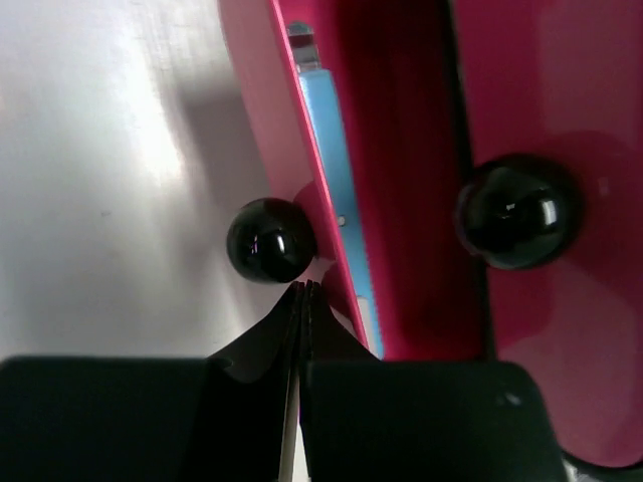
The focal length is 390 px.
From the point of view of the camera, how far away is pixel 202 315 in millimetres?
227

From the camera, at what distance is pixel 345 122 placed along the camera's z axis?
17.3 centimetres

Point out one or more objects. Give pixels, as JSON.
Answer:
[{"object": "blue pen", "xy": [337, 211]}]

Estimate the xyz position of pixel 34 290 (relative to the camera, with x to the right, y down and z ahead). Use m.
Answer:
(-0.140, 0.021, 0.190)

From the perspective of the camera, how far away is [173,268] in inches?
8.49

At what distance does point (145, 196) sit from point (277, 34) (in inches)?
5.19

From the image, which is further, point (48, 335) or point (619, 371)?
point (48, 335)

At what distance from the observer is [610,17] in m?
0.084

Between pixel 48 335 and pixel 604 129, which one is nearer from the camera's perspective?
pixel 604 129

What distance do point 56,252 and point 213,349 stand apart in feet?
0.321

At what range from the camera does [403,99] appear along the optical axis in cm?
17.2

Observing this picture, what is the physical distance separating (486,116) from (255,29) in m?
0.073

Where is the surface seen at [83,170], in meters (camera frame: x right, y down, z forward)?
(-0.116, -0.037, 0.190)

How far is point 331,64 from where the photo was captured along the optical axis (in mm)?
166

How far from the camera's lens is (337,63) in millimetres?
167

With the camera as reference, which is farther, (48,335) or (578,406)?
(48,335)

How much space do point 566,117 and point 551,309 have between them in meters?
0.056

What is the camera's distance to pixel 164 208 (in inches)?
8.19
